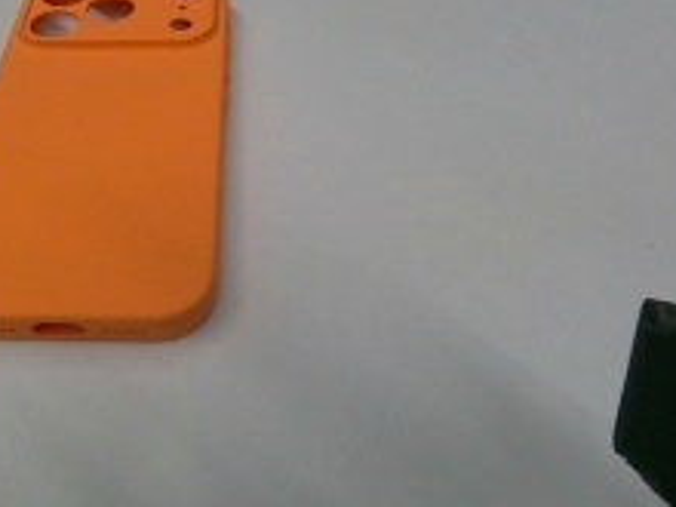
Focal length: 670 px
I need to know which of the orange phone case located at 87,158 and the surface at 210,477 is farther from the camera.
The orange phone case located at 87,158 sits farther back.
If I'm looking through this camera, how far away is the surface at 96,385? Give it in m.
Estimated at 0.151 metres.
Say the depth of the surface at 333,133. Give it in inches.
8.4 inches or so.
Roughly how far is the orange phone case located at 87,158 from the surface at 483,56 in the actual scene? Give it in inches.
5.7 inches
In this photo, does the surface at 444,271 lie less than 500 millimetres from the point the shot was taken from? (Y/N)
Y
